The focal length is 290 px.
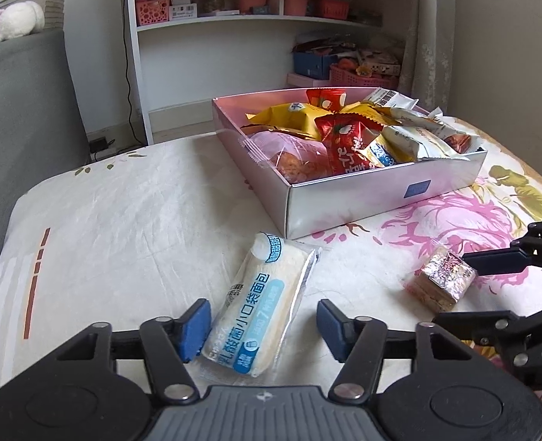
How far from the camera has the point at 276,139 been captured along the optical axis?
20.1cm

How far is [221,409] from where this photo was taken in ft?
0.17

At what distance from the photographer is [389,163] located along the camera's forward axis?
0.23 metres

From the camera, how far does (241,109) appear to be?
31.6cm

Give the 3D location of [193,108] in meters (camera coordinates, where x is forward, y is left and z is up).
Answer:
(1.074, 0.308, 0.455)

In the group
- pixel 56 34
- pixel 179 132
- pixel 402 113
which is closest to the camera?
pixel 402 113

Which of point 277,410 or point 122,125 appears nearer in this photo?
point 277,410

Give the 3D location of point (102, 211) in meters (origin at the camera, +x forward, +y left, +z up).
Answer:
(0.216, 0.144, 0.009)

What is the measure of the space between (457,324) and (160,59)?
1125 mm

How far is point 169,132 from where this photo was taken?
3.461 ft

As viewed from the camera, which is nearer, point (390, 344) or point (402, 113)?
point (390, 344)

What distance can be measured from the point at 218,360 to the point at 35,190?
0.29 m

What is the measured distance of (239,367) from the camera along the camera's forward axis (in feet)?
0.39

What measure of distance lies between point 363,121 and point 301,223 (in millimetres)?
86

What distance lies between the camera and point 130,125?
94.1cm

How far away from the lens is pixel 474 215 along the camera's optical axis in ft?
0.75

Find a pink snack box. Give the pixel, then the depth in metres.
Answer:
[382,194], 0.206 metres
